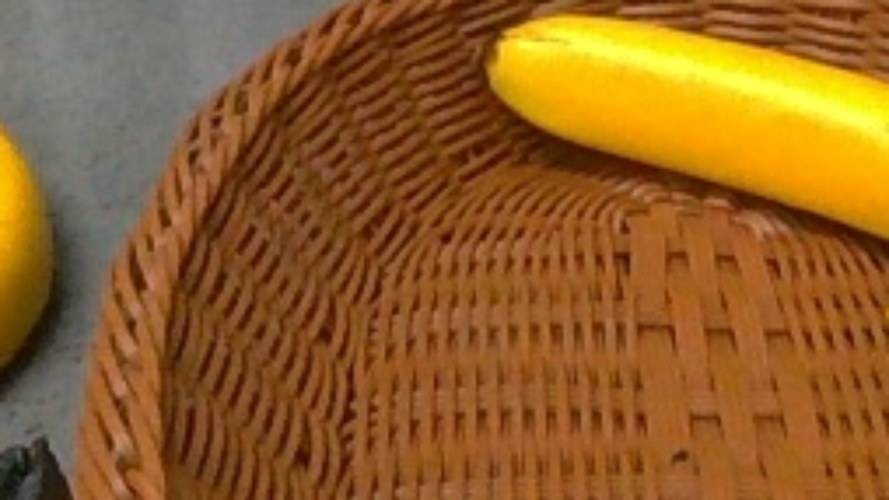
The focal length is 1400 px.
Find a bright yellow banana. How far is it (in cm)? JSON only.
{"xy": [852, 148], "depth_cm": 36.5}
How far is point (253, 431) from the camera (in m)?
0.29
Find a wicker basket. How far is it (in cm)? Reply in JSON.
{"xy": [526, 480], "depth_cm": 31.1}
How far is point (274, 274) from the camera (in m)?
0.33
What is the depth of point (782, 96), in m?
0.38
